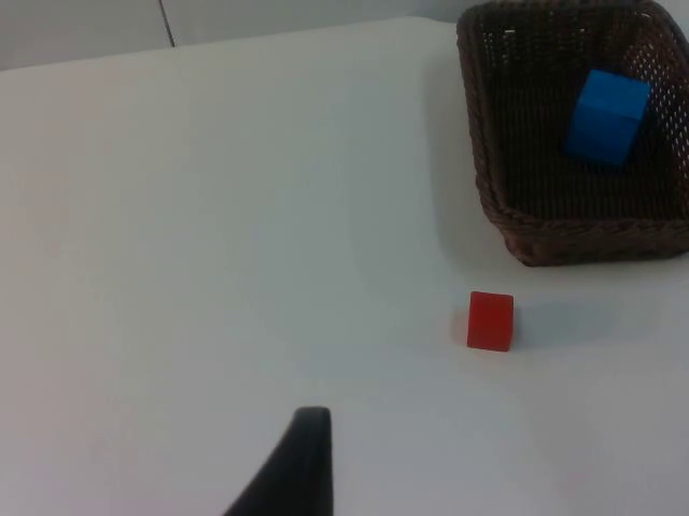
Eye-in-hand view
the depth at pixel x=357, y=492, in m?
It's about 0.402 meters away.
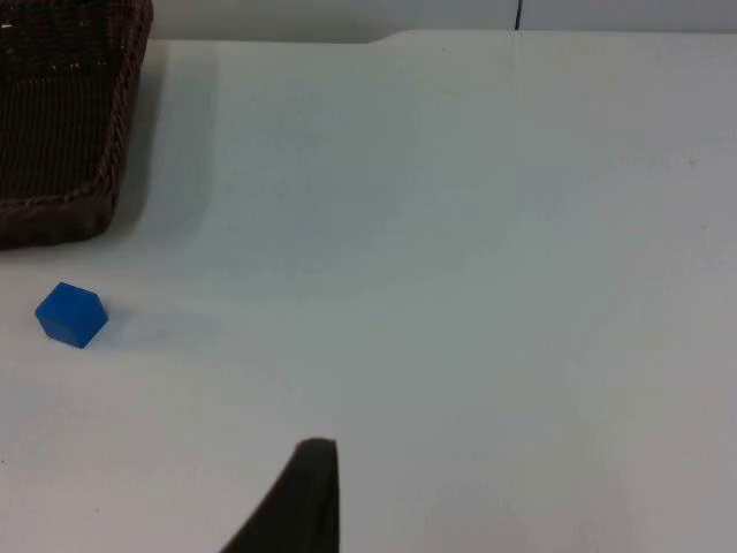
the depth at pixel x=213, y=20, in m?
It's about 0.725 meters away.
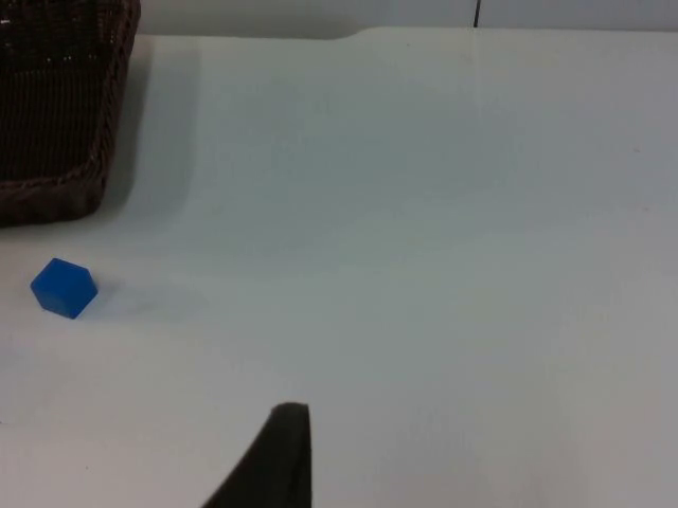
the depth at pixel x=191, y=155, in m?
It's about 0.594 meters away.
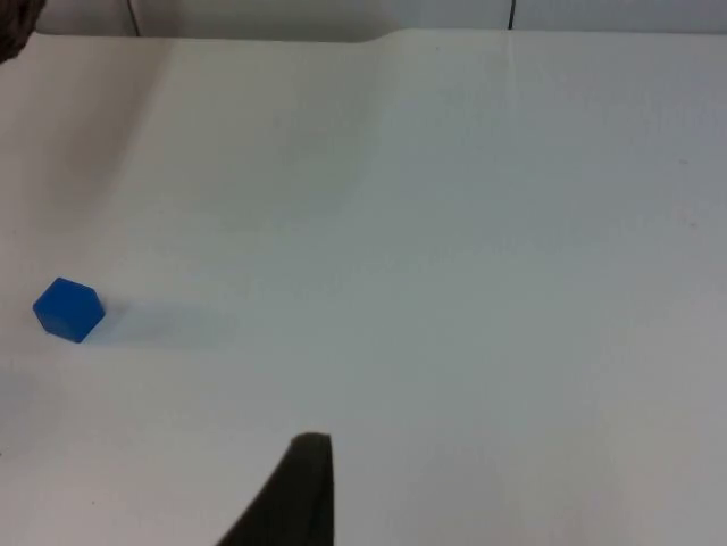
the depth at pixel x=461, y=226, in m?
It's about 0.543 meters away.
